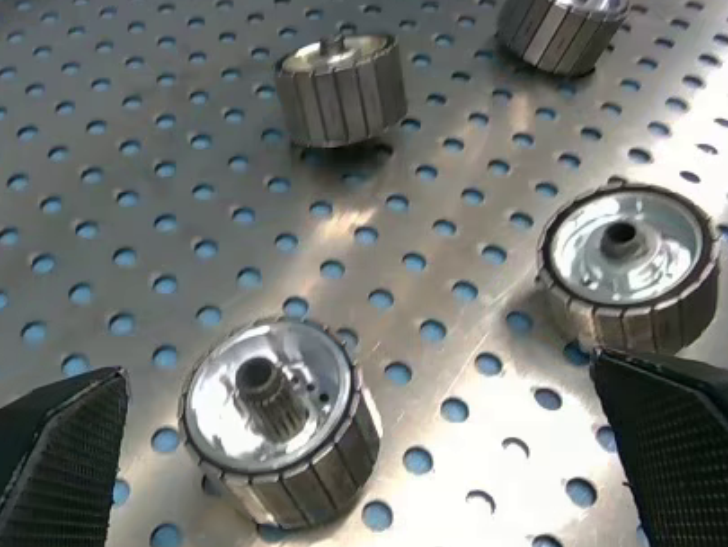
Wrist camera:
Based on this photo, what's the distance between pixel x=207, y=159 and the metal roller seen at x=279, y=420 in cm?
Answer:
Approximately 10.0 centimeters.
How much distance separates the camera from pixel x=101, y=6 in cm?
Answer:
Approximately 24.8 centimeters.
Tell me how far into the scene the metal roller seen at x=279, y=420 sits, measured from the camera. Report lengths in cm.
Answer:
Approximately 13.1 centimeters.
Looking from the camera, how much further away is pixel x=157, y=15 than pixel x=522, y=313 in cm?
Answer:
Approximately 6.7 centimeters.
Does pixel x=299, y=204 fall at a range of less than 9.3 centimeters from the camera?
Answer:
No.
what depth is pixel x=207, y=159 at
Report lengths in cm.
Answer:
Approximately 20.4 centimeters.
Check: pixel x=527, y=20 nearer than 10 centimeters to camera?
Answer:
No.
